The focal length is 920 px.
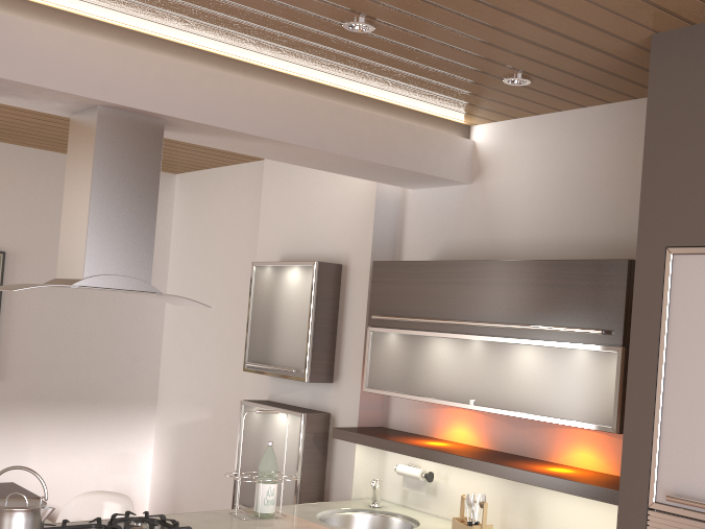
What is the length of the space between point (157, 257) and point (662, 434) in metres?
4.49

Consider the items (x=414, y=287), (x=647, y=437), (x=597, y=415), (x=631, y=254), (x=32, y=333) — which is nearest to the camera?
(x=647, y=437)

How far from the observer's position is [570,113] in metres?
3.79

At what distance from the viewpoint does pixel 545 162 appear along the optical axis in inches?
152

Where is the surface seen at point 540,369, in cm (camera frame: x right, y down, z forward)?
(70, 39, 338)

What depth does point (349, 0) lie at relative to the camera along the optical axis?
2.76 meters

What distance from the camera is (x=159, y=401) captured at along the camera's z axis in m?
6.45

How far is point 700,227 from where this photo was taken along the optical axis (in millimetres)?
2594

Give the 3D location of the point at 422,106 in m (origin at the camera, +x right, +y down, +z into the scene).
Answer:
(0.30, -0.67, 3.98)

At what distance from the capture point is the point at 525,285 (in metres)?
3.48

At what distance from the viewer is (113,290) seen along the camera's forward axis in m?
3.28

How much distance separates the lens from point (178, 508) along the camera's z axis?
19.9ft

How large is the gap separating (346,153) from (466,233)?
0.75 m

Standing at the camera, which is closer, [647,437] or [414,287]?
[647,437]

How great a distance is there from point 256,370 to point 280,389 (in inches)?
7.5

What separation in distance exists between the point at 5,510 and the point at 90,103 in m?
1.37

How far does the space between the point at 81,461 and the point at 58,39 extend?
12.3 ft

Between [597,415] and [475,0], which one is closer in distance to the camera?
[475,0]

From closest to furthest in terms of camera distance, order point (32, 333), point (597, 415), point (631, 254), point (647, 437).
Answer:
point (647, 437) < point (597, 415) < point (631, 254) < point (32, 333)

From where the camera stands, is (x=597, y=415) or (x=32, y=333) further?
(x=32, y=333)

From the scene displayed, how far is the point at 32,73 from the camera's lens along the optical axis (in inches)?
119

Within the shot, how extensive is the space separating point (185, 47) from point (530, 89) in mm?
1292

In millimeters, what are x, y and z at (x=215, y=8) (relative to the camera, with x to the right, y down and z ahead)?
(-426, -797, 2955)
